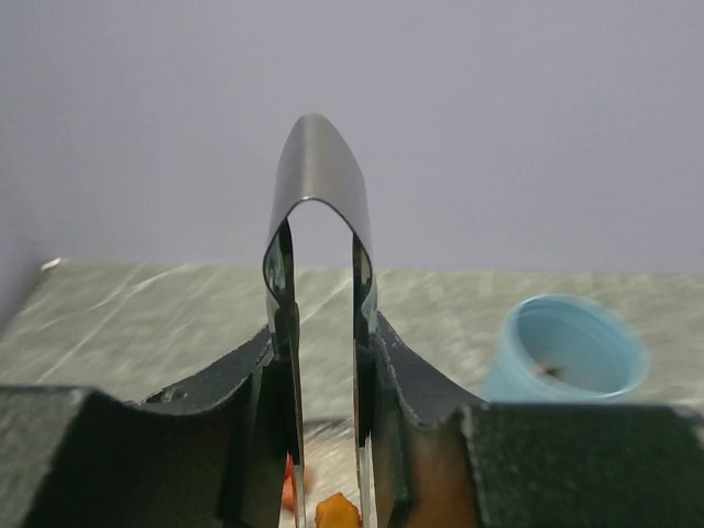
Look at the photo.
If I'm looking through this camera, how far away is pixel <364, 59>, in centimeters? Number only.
46.1
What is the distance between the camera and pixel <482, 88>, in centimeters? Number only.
48.1
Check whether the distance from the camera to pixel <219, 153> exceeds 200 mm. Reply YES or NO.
YES
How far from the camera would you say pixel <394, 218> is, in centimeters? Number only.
59.2
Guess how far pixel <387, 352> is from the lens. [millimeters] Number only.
100
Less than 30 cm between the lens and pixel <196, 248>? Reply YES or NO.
NO
